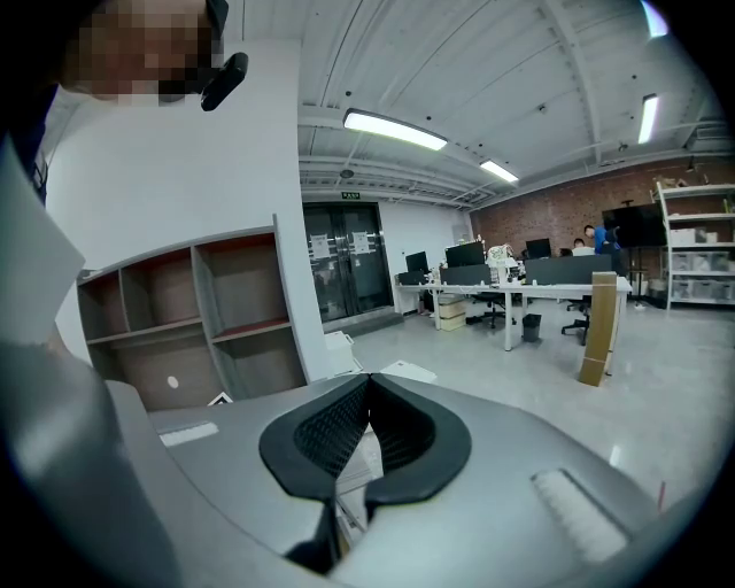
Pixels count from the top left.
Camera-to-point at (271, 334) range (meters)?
0.55m.
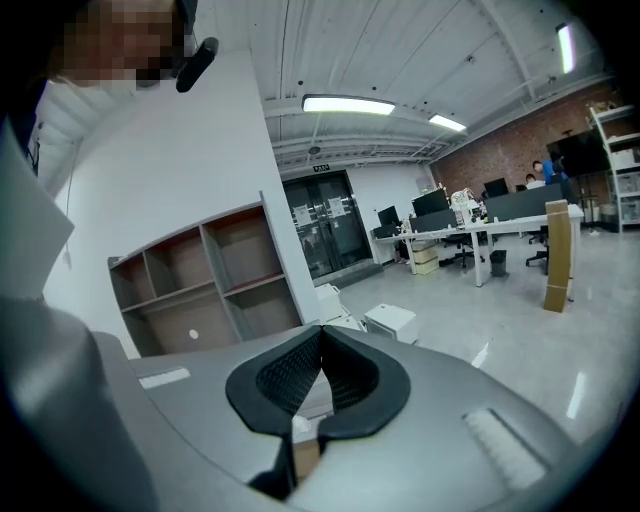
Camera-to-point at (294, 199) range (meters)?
3.49m.
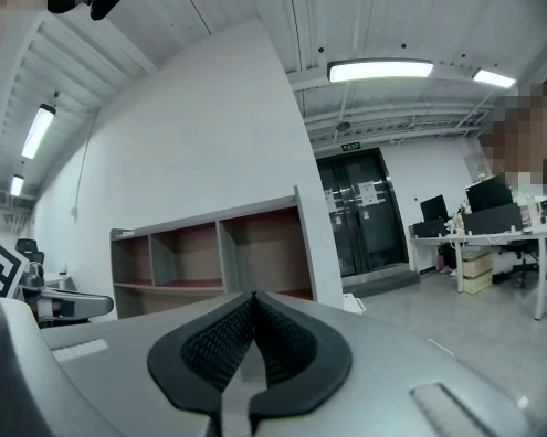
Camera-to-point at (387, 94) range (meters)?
1.89m.
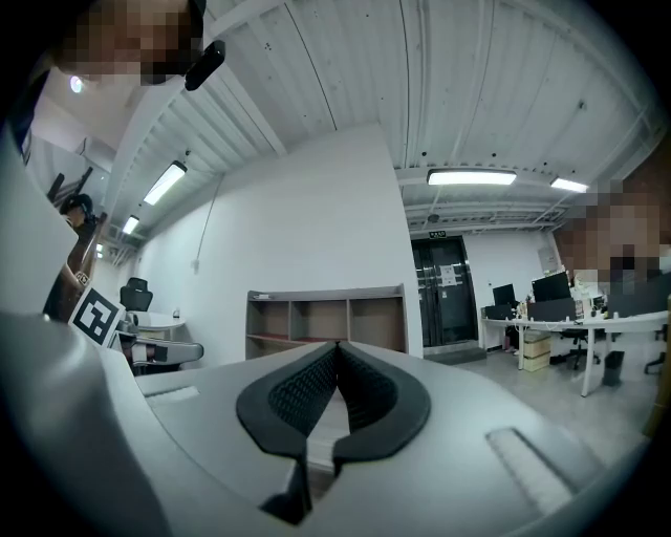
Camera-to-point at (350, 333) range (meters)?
0.67m.
